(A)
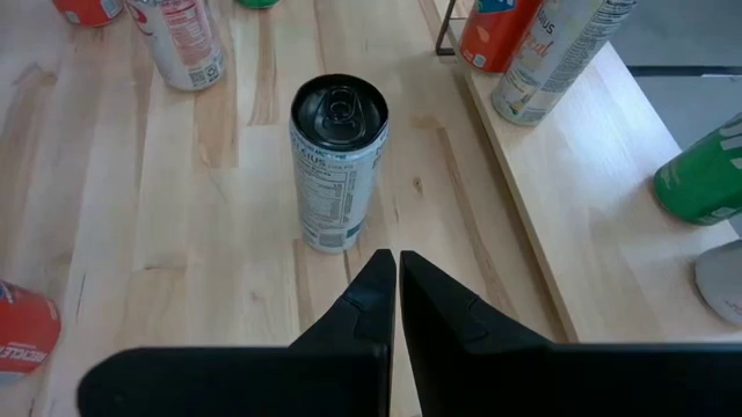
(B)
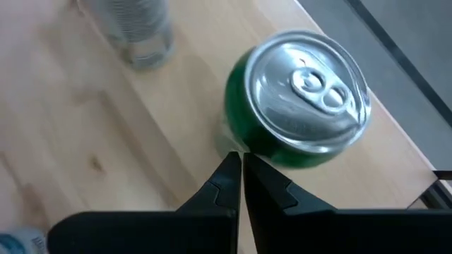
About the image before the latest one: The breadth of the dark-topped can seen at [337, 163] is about 5.1 cm.
